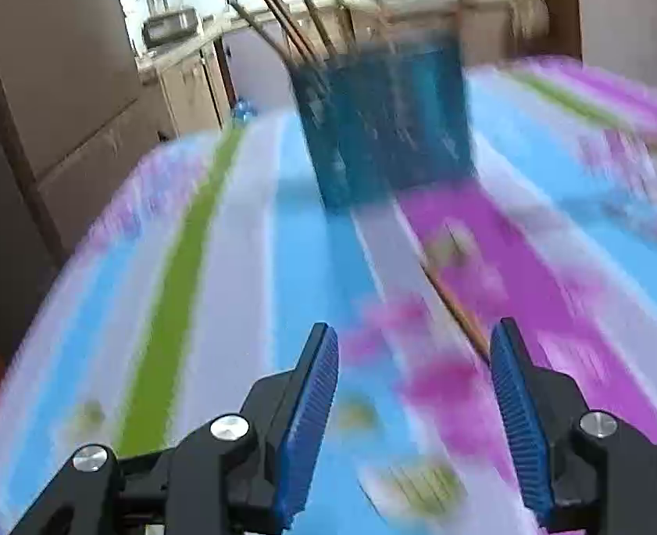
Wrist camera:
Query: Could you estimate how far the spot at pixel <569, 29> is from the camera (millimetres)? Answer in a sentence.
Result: From where the picture was taken, the spot at pixel <569, 29> is about 1238 millimetres away.
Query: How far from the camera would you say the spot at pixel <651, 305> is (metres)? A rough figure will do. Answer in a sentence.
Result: From the lens, the spot at pixel <651, 305> is about 0.24 metres away.
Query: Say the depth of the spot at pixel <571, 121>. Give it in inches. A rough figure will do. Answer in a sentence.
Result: The camera sees the spot at pixel <571, 121> at a depth of 19 inches.
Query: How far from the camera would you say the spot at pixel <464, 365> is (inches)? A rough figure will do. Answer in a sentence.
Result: Seen from the camera, the spot at pixel <464, 365> lies at a depth of 10 inches.
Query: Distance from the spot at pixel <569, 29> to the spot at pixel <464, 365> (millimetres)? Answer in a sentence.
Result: The estimated distance from the spot at pixel <569, 29> to the spot at pixel <464, 365> is 1439 millimetres.
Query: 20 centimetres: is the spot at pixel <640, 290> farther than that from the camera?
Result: yes
